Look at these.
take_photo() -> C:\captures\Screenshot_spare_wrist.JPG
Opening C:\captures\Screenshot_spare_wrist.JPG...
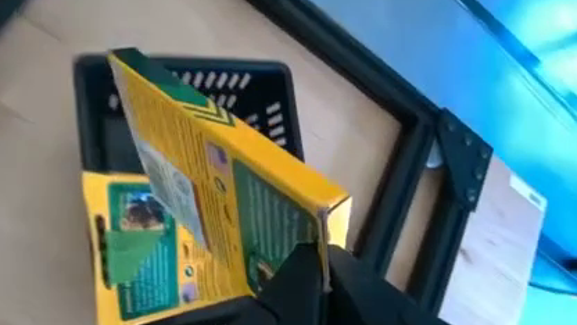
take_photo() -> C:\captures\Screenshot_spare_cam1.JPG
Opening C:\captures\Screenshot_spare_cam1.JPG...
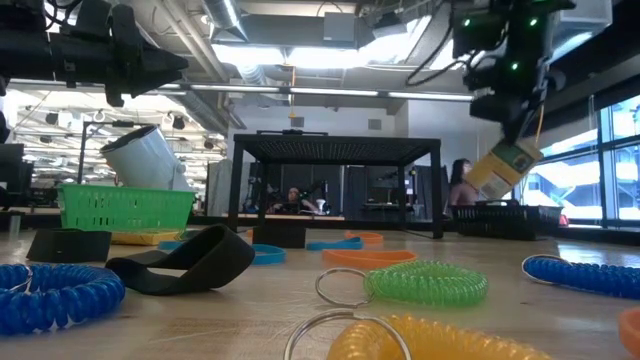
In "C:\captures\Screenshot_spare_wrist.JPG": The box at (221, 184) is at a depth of 12 centimeters.
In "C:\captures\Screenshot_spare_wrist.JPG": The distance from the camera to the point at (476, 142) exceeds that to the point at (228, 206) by 24 centimeters.
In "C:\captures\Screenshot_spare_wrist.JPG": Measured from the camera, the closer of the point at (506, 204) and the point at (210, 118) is the point at (210, 118).
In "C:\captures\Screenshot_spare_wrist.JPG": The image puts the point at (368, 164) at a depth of 34 centimeters.
